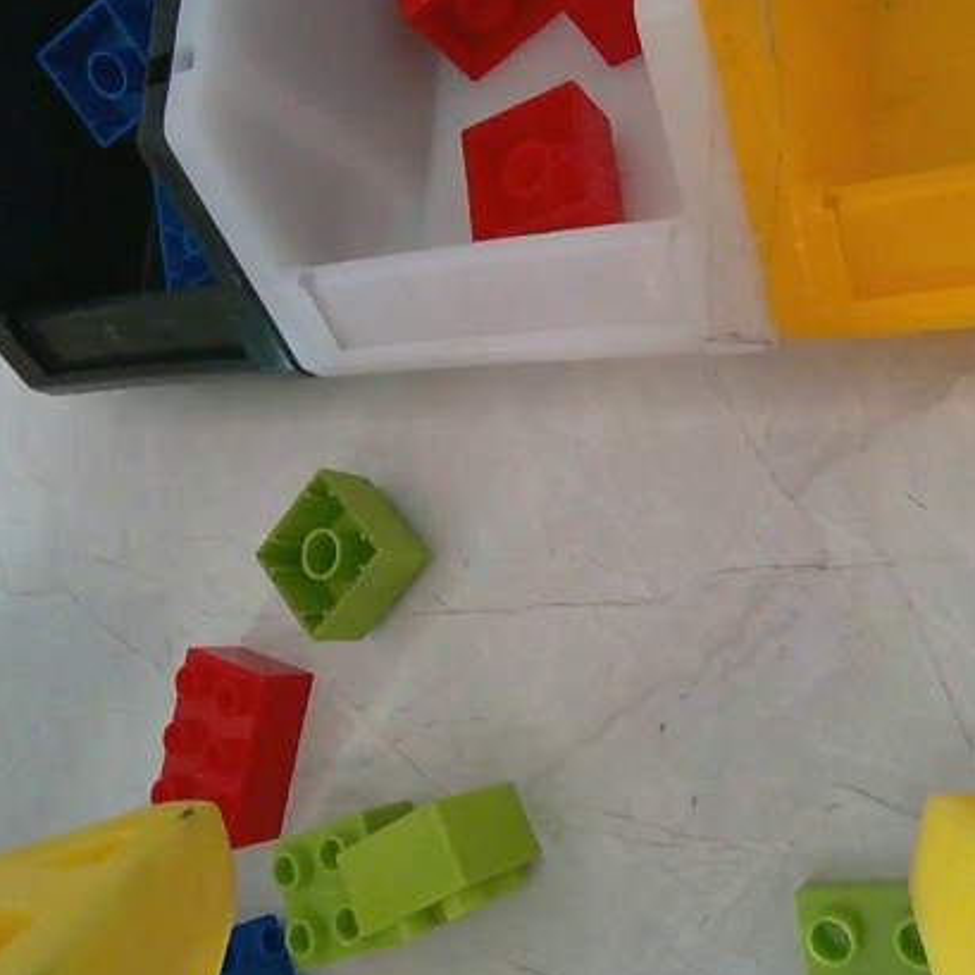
How deep is the blue brick at 91,60 relative to the fingertips, in the gripper's pointing direction in inches? Use a full sentence.
Counting only the direction the gripper points, the blue brick at 91,60 is ahead of the jaw tips by 9.6 in.

The green brick at 339,556, relative to the gripper: left side or right side? Use a full sentence.
In the photo, the green brick at 339,556 is found to the left of the gripper.

To get the tool pointing straight at the blue brick at 91,60, which way do I go and by how much in inches? Use a full sentence.
Centering the claw on the blue brick at 91,60 means moving it 5.7 in left and 2.6 in up.

I want to know how far the green brick at 339,556 is from the camera. (Unit: inches) Use a full sentence.
The camera's distance to the green brick at 339,556 comes out to 9.3 in.

